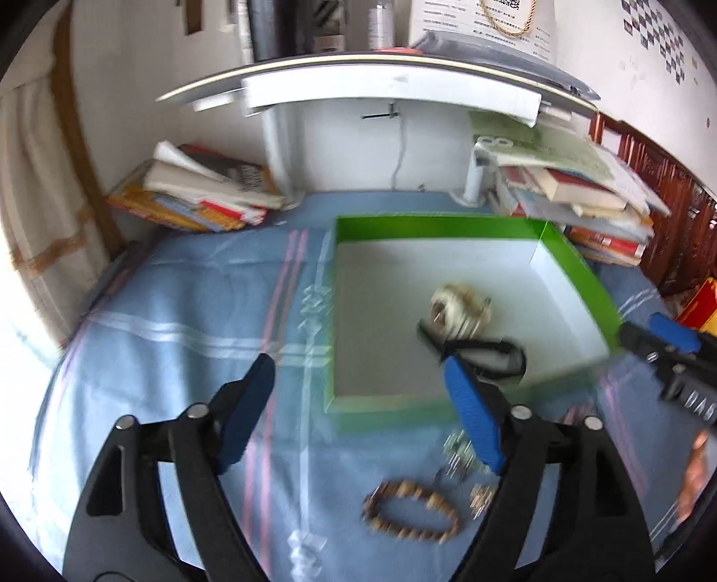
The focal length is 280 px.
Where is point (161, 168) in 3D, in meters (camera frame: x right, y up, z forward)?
(-0.276, 0.163, 0.290)

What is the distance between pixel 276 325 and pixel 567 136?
49.7 centimetres

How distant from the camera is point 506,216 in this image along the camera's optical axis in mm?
288

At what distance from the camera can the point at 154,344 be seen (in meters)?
0.253

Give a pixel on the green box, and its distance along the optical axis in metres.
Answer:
(578, 269), 0.239 metres

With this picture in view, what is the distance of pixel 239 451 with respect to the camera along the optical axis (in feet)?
0.211

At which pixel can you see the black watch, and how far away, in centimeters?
[489, 354], 24.0 centimeters

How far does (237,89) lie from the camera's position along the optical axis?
0.172m

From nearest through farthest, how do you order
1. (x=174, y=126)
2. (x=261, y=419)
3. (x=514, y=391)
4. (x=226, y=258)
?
(x=514, y=391) < (x=261, y=419) < (x=226, y=258) < (x=174, y=126)

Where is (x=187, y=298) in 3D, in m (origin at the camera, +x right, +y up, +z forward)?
(-0.216, -0.018, 0.302)

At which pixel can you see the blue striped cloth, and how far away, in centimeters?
(202, 314), 28.6 centimeters

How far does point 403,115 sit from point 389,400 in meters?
0.464

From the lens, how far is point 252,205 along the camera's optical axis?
0.391 meters

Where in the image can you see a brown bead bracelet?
(412, 511)

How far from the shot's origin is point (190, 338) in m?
0.257

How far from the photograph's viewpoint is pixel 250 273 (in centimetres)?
33.3

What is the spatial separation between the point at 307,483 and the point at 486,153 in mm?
346

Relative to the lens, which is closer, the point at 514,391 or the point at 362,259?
the point at 514,391

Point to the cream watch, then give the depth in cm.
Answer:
[460,309], 23.6 cm

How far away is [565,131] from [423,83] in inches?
13.68

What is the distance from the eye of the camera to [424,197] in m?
0.499

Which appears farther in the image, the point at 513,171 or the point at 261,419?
the point at 513,171
